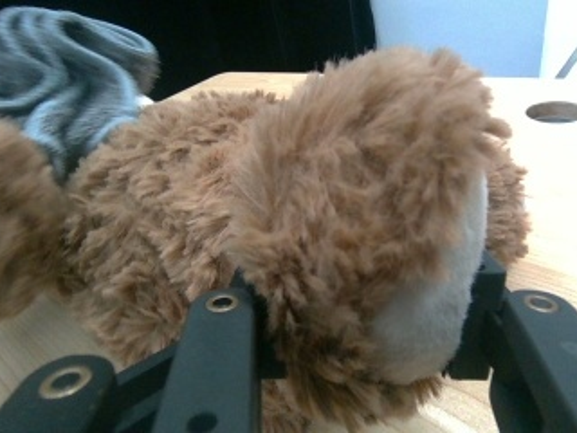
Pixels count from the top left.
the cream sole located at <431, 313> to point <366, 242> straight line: 0.7 in.
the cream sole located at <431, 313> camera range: 2.6 in.
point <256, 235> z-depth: 3.0 in.
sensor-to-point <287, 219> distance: 2.9 in.
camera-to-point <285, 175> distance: 3.0 in.
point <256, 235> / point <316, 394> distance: 1.3 in.
